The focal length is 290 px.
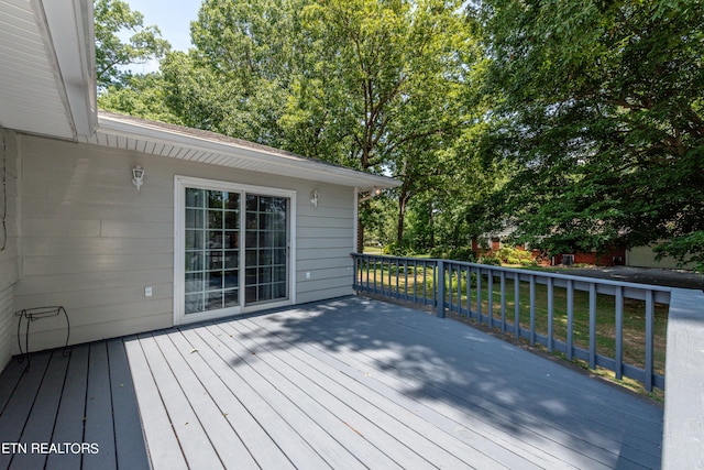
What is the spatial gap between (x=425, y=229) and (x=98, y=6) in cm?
1823

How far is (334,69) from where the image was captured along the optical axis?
895 cm

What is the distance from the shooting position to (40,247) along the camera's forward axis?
287cm

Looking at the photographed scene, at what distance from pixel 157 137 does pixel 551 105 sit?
7.15 metres

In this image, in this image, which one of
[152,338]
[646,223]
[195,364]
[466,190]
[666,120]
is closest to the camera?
[195,364]

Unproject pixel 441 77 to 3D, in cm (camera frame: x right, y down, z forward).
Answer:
(267, -468, 851)

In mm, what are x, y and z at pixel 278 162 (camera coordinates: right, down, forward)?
(-972, -965, 3797)

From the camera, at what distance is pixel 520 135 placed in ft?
21.7

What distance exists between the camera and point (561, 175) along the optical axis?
6.21 meters

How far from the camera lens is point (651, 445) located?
5.46 ft

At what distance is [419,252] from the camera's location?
15938 mm

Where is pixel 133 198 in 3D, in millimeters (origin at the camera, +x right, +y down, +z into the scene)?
(-2577, -428, 3371)

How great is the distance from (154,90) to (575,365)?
14.2 metres

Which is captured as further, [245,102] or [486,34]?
[245,102]

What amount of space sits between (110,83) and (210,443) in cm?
1672

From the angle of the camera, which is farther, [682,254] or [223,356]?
[682,254]

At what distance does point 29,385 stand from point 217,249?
6.96 feet

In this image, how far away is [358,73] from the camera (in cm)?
834

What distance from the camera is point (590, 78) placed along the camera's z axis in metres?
5.37

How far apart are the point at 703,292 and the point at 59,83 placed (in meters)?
4.55

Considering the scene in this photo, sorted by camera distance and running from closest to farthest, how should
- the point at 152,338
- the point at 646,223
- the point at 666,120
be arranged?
the point at 152,338 → the point at 666,120 → the point at 646,223

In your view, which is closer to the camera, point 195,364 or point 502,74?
point 195,364

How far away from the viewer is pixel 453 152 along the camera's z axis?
8.66 meters
